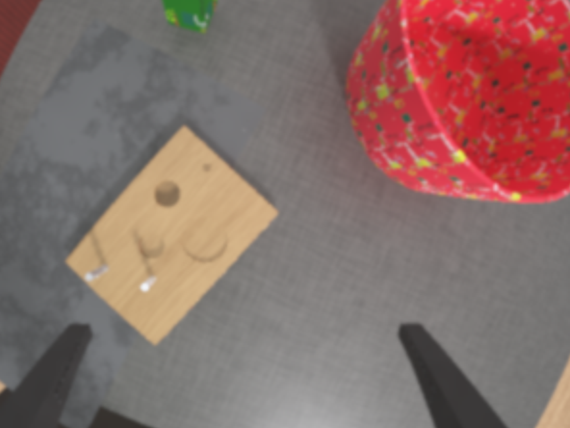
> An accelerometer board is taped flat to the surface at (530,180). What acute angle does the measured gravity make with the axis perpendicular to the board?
86°
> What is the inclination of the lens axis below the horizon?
81°
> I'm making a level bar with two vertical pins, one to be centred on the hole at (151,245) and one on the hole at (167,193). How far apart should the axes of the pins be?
4.9 cm
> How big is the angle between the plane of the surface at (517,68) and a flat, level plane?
85°
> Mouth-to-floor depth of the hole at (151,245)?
0.7 cm
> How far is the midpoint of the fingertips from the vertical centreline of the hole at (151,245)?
7.2 cm
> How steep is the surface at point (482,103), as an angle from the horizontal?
0°
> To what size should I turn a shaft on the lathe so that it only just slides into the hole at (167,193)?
2.4 cm
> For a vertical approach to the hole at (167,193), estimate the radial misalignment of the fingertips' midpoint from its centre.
7.7 cm
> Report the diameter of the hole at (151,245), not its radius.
2.4 cm
